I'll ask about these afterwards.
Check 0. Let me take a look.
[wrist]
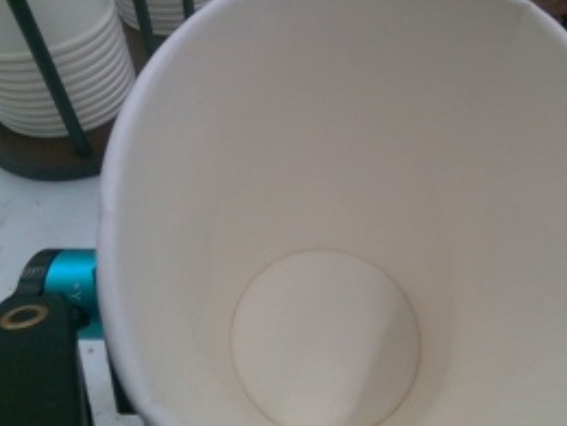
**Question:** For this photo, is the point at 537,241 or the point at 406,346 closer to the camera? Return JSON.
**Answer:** {"estimate": "point at 537,241"}

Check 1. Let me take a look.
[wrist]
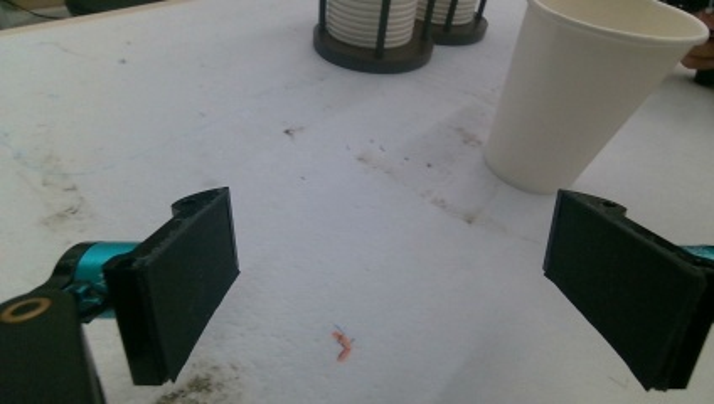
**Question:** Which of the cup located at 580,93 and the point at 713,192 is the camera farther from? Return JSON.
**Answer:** {"estimate": "point at 713,192"}

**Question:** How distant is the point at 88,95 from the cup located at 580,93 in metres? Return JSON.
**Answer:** {"estimate_m": 0.286}

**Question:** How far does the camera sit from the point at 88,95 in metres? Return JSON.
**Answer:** {"estimate_m": 0.237}

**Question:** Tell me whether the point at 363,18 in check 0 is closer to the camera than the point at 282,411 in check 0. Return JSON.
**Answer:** {"estimate": true}

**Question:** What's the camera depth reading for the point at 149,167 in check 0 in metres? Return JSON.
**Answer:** {"estimate_m": 0.079}

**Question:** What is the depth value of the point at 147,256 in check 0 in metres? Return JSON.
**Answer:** {"estimate_m": 0.079}

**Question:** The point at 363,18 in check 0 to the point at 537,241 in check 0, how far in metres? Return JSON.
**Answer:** {"estimate_m": 0.054}

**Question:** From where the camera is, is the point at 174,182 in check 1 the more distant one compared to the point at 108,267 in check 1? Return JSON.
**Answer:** {"estimate": true}

